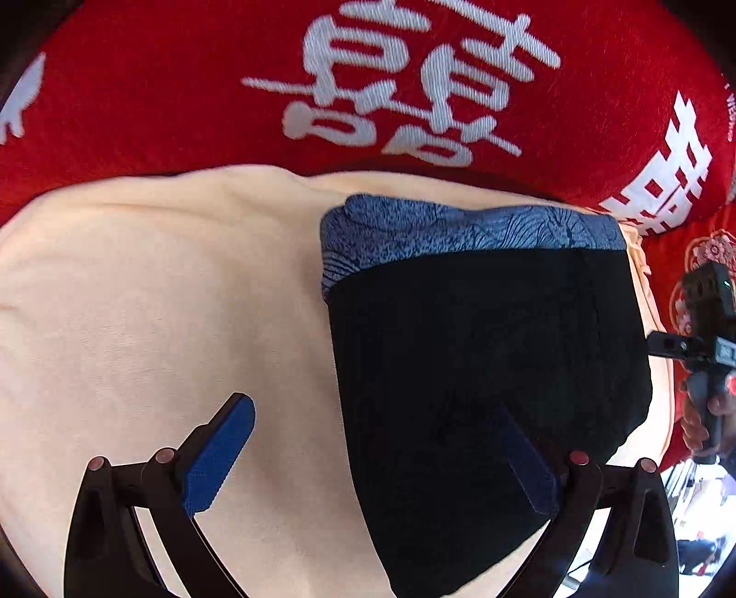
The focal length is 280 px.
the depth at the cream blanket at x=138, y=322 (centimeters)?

About 13.8 centimeters.

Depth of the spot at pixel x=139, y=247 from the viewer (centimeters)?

About 14.6 centimeters.

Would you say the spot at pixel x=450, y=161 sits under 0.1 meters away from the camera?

No.

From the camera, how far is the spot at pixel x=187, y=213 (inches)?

About 6.4 inches.

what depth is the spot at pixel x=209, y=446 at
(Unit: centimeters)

About 7.1 centimeters.

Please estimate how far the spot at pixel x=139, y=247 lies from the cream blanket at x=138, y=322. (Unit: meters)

About 0.054 meters.

